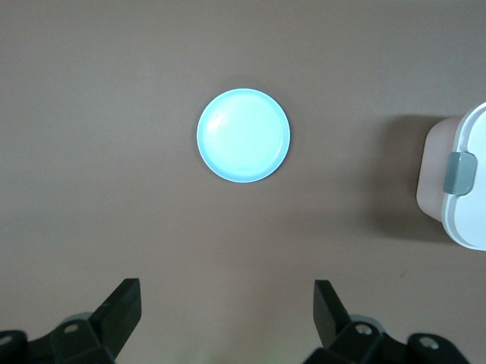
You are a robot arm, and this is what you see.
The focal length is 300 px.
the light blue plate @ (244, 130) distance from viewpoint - 59.4 cm
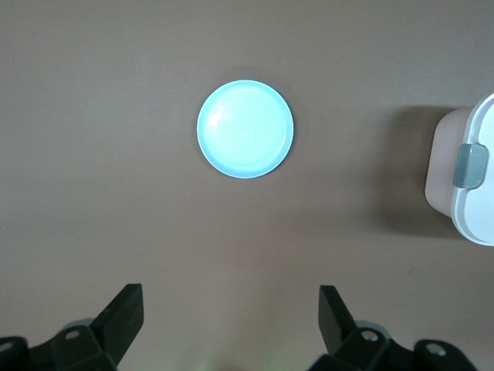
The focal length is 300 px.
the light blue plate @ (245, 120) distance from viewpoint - 58.0 cm
